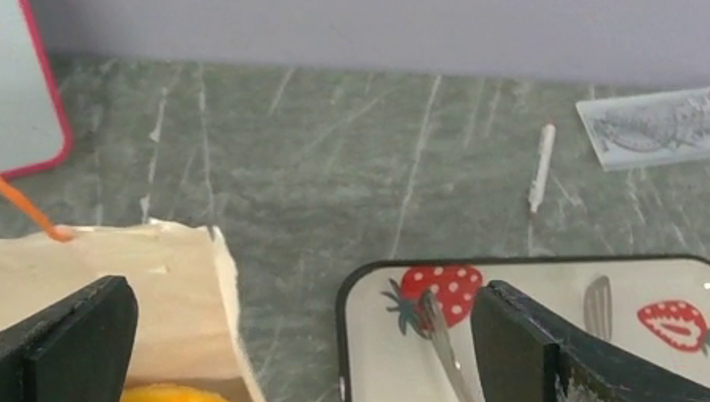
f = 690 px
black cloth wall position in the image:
not in the image
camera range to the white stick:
659 millimetres
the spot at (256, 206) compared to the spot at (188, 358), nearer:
the spot at (188, 358)
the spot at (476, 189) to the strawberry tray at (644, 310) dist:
178 millimetres
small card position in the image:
(664, 122)
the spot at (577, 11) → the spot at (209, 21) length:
345 millimetres
